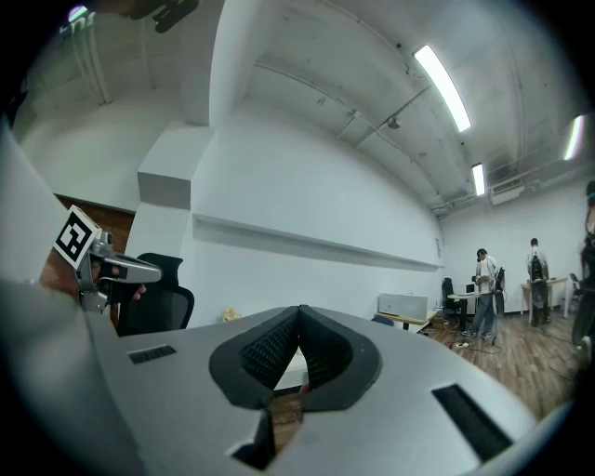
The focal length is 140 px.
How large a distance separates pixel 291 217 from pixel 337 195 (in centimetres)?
61.9

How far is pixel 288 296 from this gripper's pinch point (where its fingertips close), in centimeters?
111.4

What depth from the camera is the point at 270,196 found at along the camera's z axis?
108.0 centimetres

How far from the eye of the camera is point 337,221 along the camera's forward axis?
1.32 m

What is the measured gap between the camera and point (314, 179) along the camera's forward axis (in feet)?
4.35

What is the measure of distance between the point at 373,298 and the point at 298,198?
1485 millimetres

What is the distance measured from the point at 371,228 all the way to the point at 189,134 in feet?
6.33

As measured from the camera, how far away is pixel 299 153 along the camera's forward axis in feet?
4.37

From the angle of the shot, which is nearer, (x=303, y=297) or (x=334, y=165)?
(x=303, y=297)

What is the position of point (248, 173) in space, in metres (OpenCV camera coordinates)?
(-0.406, -0.519, 1.046)

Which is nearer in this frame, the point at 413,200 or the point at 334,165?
the point at 334,165

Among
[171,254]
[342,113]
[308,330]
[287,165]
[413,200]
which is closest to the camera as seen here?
[308,330]

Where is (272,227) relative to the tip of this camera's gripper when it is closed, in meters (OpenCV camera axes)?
(-0.186, -0.128, 0.925)

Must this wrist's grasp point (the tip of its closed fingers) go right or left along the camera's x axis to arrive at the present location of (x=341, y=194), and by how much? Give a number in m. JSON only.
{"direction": "right", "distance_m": 0.466}

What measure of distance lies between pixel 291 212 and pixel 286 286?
618 mm

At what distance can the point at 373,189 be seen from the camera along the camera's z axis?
1775 millimetres

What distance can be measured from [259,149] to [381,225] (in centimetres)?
164.5

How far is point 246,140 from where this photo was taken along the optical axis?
1105 mm

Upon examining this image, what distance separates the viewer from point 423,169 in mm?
2108

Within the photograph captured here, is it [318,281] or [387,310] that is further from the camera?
[387,310]

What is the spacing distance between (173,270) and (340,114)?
2243 millimetres

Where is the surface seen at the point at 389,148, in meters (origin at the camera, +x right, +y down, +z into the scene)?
(1.417, -1.402, 1.770)

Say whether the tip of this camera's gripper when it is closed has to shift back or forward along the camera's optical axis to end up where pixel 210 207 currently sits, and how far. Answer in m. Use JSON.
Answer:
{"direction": "forward", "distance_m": 0.762}

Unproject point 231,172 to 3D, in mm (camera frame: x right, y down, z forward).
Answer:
(-532, -510, 985)

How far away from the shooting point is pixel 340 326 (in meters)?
0.07

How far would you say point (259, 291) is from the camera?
3.401 feet

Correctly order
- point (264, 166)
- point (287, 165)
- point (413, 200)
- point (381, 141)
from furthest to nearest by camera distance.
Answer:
1. point (413, 200)
2. point (381, 141)
3. point (287, 165)
4. point (264, 166)
